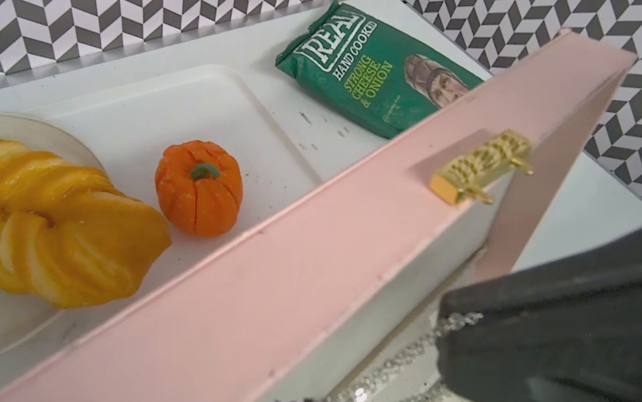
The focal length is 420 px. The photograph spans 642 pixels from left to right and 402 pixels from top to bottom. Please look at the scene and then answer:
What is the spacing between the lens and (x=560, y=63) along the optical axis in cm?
17.2

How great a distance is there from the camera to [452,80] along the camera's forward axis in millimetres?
546

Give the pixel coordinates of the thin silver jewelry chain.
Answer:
(382,371)

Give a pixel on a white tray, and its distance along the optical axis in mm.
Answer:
(219, 77), 460 mm

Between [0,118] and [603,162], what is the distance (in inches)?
28.20

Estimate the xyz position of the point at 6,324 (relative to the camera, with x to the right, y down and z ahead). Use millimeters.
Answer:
(-214, 79, 264)

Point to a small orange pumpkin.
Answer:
[199, 189]

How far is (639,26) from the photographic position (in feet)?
1.803

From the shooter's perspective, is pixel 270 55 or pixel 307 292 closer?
pixel 307 292

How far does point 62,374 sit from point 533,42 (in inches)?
27.89

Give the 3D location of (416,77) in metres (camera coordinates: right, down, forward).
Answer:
(0.113, -0.144, 0.530)

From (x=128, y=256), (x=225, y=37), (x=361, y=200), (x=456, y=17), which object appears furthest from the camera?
(x=456, y=17)

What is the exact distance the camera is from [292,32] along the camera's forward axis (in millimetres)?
551

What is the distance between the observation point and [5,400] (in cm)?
6.8

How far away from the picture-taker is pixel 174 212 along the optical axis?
320 mm

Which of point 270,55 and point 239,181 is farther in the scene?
point 270,55

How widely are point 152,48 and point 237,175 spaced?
9.28 inches

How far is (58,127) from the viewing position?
0.333 metres

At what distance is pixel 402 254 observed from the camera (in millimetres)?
102
